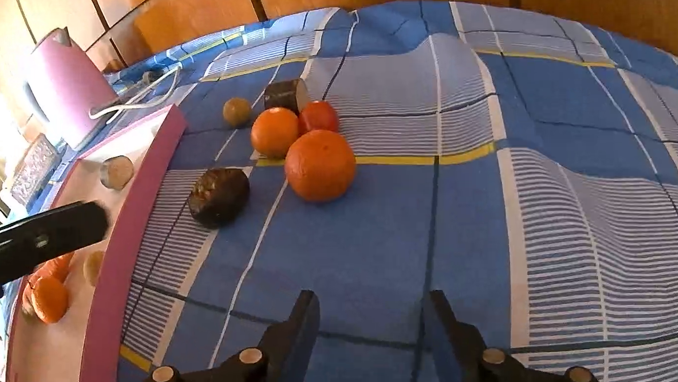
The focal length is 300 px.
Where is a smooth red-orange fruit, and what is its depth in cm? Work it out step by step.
Location: (321, 161)
Edge pixels: (302, 135), (337, 197)
Apparent size = √((337 - 302)² + (197 - 135)²) = 71 px
Physical size ≈ 3.9 cm
Distance from the camera = focal length × physical size / apparent size = 300 × 3.9 / 71 = 16.5 cm
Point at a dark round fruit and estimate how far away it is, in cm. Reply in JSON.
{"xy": [220, 192], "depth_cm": 16.4}
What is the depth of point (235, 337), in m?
0.127
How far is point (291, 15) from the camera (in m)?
0.366
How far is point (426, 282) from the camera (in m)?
0.131
